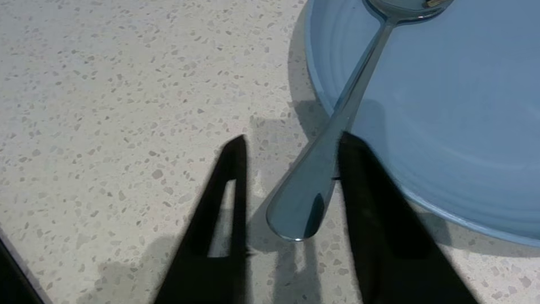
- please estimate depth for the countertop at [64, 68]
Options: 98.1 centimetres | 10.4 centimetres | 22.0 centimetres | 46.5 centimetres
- 22.0 centimetres
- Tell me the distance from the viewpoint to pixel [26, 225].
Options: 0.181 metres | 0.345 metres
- 0.181 metres
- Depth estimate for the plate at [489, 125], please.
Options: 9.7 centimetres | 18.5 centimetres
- 18.5 centimetres
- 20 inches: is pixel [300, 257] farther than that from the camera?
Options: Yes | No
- No
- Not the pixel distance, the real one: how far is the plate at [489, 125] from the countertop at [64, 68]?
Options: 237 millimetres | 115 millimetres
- 237 millimetres
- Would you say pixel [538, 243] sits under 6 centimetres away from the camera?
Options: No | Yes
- No
